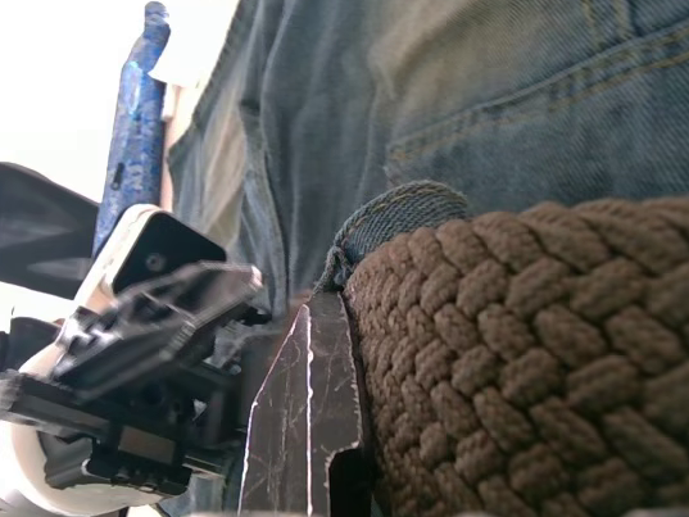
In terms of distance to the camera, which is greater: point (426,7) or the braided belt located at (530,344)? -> Point (426,7)
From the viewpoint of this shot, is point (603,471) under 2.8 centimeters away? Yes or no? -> No
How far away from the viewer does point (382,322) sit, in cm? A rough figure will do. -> Approx. 7 centimeters
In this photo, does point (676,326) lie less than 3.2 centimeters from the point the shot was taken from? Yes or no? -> No
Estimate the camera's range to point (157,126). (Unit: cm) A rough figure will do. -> Approx. 67 centimeters
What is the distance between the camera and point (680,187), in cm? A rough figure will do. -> Approx. 11 centimeters
